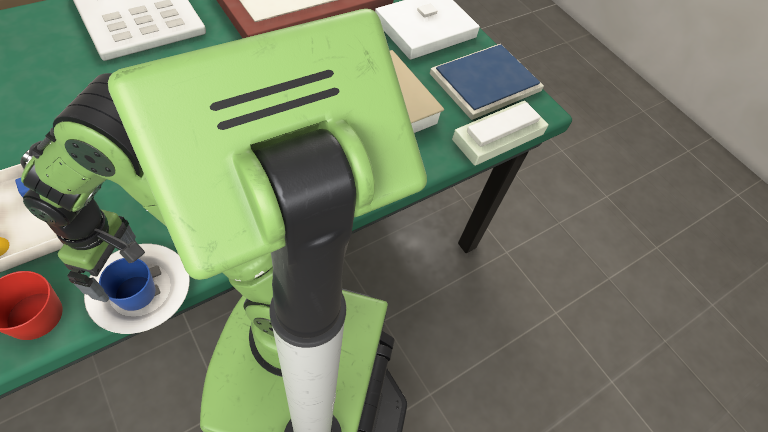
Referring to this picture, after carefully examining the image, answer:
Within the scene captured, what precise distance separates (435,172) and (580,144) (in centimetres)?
148.0

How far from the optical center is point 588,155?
2.410 metres

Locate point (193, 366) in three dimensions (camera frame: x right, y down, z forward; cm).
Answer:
(-63.4, 50.1, 167.7)

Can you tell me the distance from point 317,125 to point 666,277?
2221mm

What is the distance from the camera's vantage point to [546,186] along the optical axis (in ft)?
7.464

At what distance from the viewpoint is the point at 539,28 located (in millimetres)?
2917

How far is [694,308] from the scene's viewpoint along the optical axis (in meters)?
2.017

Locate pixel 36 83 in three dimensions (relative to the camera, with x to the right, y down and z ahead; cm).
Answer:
(-86.1, -32.8, 124.9)

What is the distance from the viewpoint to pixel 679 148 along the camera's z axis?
2507mm

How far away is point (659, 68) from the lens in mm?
2674

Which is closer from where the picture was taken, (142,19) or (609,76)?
(142,19)

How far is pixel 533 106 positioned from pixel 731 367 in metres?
1.339

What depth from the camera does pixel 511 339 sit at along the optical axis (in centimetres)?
185.7

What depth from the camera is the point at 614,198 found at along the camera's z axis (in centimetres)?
228.2

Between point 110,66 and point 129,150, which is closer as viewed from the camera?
point 129,150

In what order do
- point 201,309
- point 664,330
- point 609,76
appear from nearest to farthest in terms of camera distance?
point 201,309 → point 664,330 → point 609,76

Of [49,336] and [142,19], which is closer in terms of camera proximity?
[49,336]

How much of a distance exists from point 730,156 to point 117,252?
2744 millimetres

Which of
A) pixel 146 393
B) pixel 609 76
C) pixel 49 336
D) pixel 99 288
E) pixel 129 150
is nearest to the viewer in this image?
pixel 129 150

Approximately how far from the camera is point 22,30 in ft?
4.407

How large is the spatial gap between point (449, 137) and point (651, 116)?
1811mm

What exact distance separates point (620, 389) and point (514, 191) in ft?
2.921

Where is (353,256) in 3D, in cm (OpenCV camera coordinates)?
(-11.9, 15.8, 197.0)
